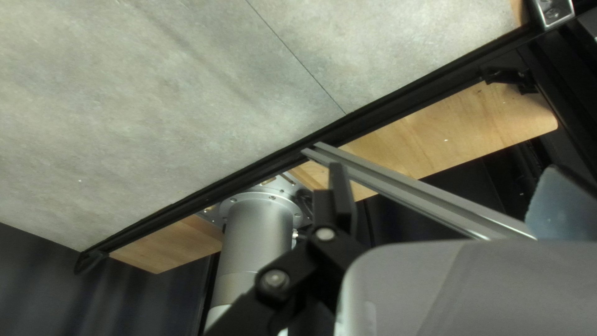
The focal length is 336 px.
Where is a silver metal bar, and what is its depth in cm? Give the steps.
Position in the image: (404, 186)
Endpoints: (412, 209), (423, 182)
Size in the image = √((423 − 412)² + (209 − 182)²) = 29 px
Physical size ≈ 2.2 cm
Depth = focal length × physical size ÷ size in the image = 336 × 2.2 ÷ 29 = 25.5 cm
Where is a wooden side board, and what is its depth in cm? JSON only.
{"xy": [428, 136], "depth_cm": 36.8}
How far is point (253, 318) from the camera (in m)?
0.094
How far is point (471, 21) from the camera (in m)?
0.267
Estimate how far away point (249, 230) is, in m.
0.439
